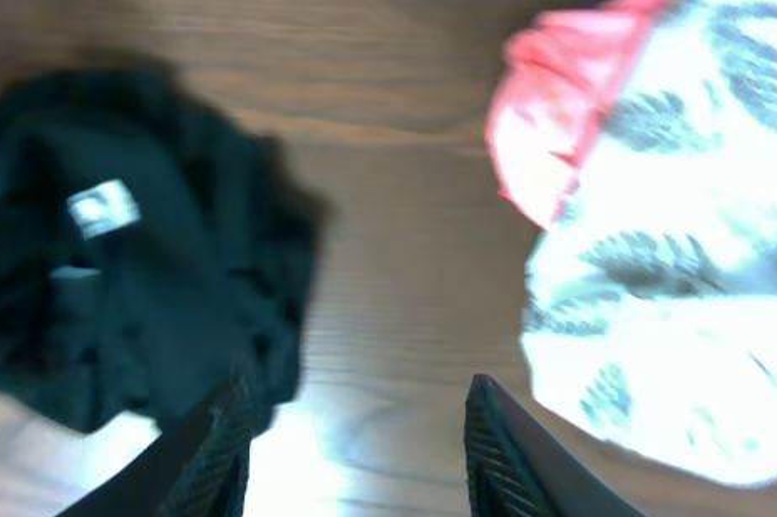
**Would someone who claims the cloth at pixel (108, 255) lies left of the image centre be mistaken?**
no

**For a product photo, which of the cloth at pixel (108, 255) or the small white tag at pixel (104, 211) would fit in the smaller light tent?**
the small white tag

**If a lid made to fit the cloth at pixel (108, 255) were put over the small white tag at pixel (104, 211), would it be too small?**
no

